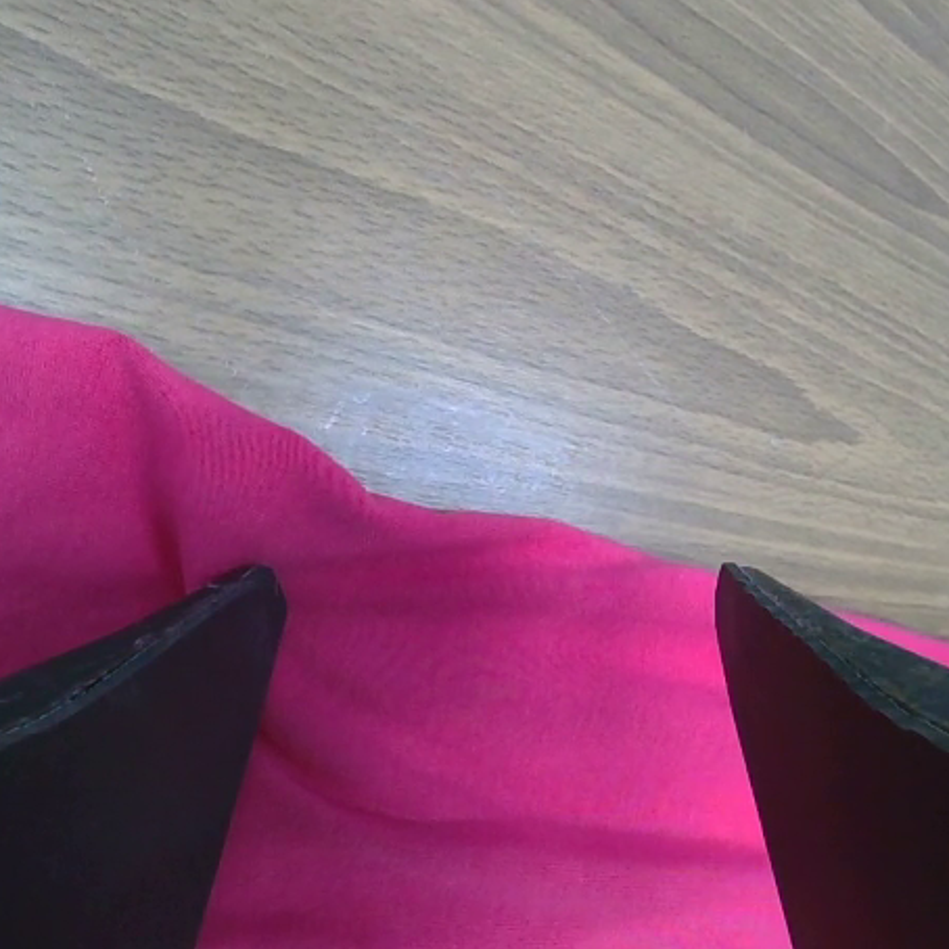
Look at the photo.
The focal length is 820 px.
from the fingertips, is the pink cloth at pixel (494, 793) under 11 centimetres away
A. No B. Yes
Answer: B
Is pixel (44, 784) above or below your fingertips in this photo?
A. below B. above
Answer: A
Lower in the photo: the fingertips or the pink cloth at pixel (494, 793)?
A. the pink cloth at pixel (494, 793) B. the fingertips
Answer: A
